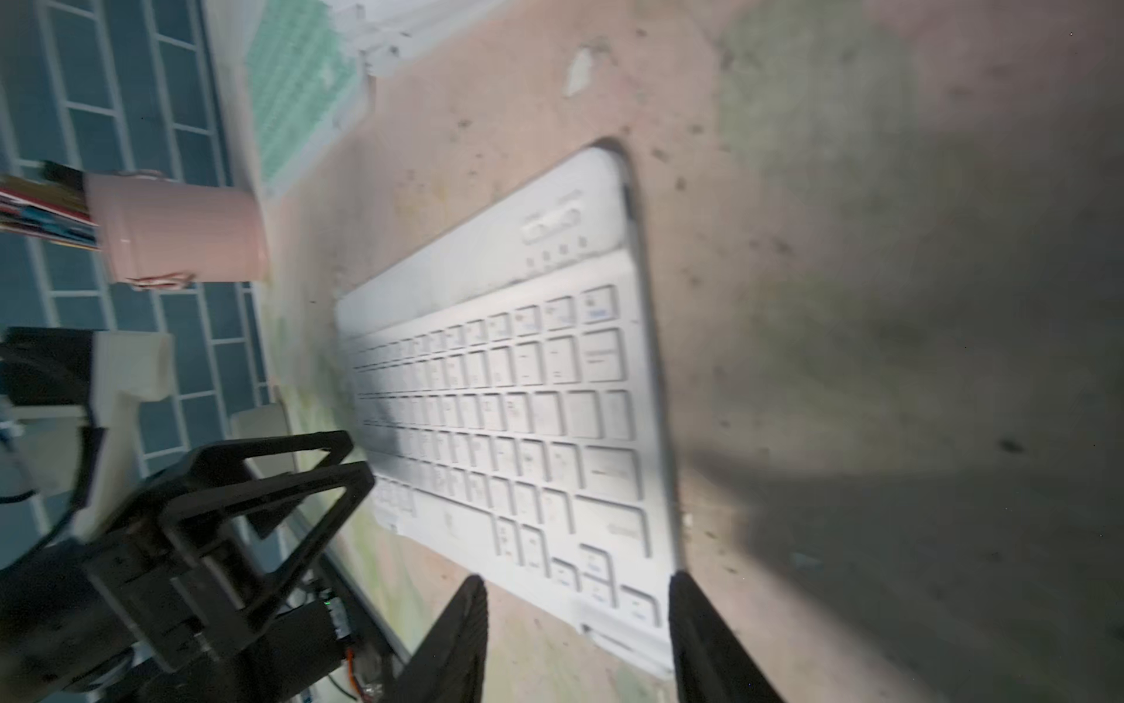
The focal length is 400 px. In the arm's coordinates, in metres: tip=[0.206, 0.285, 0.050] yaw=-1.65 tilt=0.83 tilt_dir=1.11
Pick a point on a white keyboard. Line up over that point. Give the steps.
White keyboard: at (505, 389)
Going straight down, the gripper lands at: (654, 526)
Gap right in the picture ≈ -0.069 m
Gap up in the picture ≈ 0.028 m
Picture right, in the arm's axes = (cos(yaw), sin(yaw)) = (cos(-1.65), sin(-1.65)) = (-0.079, -0.997)
Picture up, in the arm's axes = (-sin(yaw), cos(yaw)) = (0.997, -0.079)
Move = gap right × picture right + gap up × picture up = -0.069 × (-0.079, -0.997) + 0.028 × (0.997, -0.079) = (0.033, 0.067) m
New position = tip + move = (0.206, 0.285) + (0.033, 0.067) = (0.239, 0.352) m
Length of the move = √(0.033² + 0.067²) = 0.075 m
Lined up before moving (within 0.02 m)? 0.075 ≥ 0.02, so no
